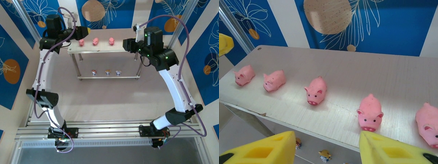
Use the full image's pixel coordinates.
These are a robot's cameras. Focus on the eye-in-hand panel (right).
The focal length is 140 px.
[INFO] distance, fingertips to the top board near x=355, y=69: 204mm
